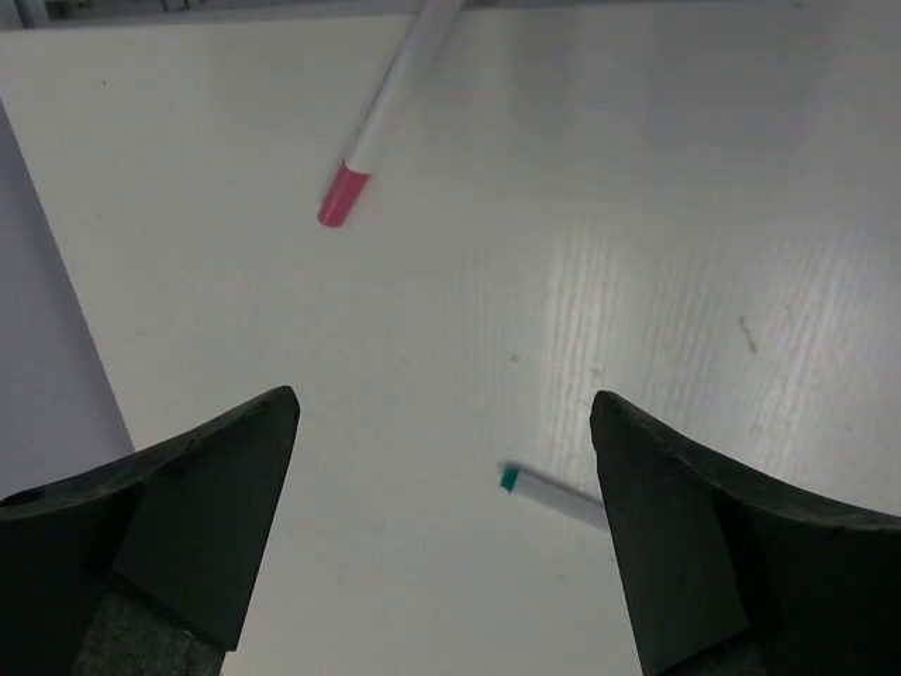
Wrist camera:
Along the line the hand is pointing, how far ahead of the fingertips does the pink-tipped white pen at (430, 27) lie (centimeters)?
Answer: 13.2
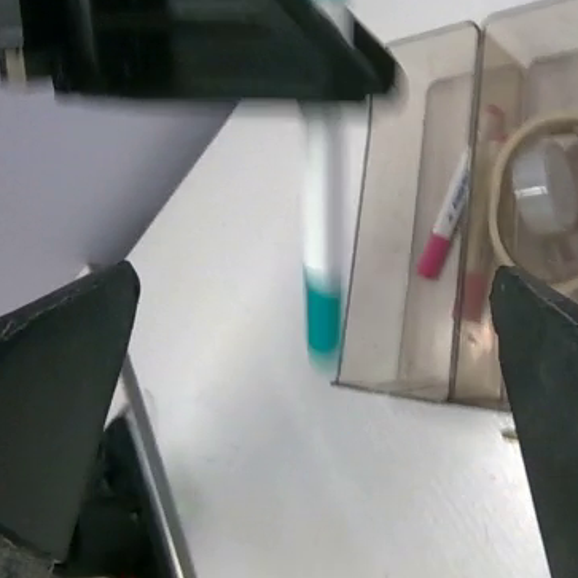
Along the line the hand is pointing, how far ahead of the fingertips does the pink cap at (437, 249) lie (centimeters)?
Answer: 16.0
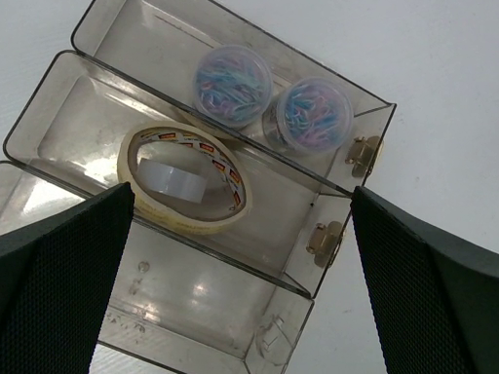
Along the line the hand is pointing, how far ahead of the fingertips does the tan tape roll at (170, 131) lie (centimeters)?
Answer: 11.3
